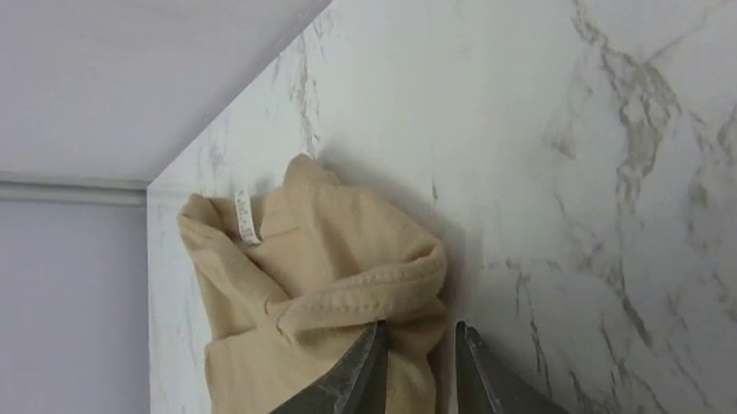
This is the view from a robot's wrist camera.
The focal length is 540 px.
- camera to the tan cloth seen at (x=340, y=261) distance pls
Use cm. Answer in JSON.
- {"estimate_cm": 19.1}
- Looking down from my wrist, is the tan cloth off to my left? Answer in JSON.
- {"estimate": true}
